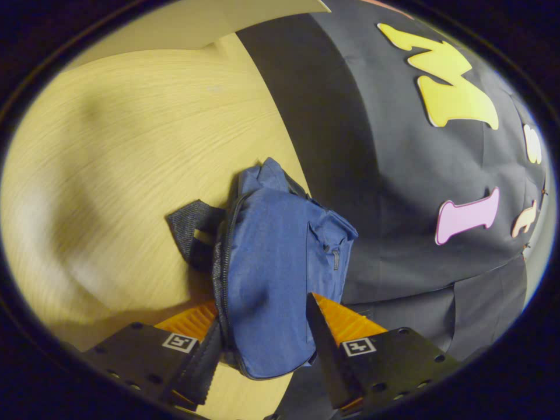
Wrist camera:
Operator: What's the range from the camera to the wooden table seen at (135,146)?
Robot: about 11.8 cm
Operator: What's the range from the camera to point (214,139)?
Robot: about 21.3 cm
Operator: What's the range from the camera to point (398,133)?
Robot: about 35.7 cm
Operator: What's the range from the camera to point (410,296)?
Robot: about 64.7 cm
